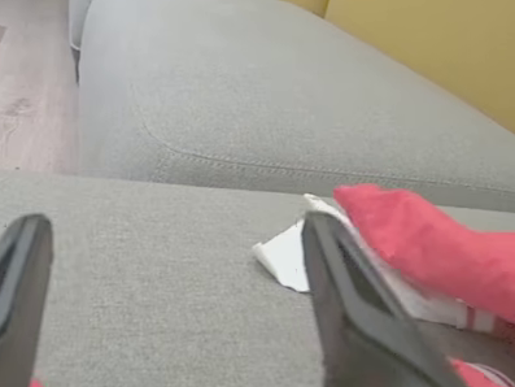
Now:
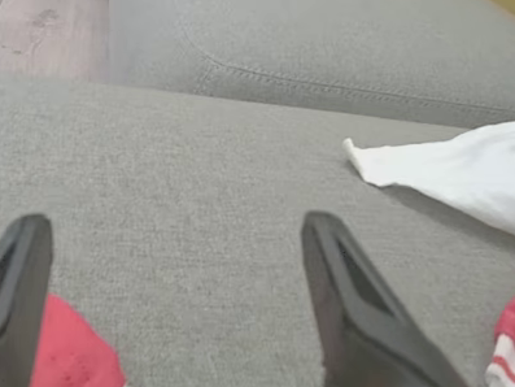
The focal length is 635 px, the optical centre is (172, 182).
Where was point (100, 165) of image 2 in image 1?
[57, 252]
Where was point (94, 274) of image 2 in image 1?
[49, 346]
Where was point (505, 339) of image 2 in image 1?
hidden
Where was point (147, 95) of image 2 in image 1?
[103, 186]
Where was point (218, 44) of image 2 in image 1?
[173, 133]
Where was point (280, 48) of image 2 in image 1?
[230, 135]
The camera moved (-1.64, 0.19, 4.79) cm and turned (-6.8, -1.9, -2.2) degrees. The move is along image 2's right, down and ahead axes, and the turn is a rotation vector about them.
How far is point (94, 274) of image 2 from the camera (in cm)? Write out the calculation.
Same point in image 1: (49, 346)
Lens distortion: small
Corrected for the turn = (49, 346) rotated by (6.8, 1.9, 2.2) degrees = (69, 263)
Parallax in x = 69 − 94 = -25 px
Pixels from centre = 69 − 172 = -103 px
Depth = (focal length × move right − pixels from centre × move ahead) / parallax = (635 × (-1.64) − (-103) × 4.79) / (-25) = (-1041.4 − (-493.37)) / (-25) = -548.03 / (-25) = 21.9 cm
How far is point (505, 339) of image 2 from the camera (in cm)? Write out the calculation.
Same point in image 1: hidden, so can't triangulate
Depth ≈ 20.6 cm
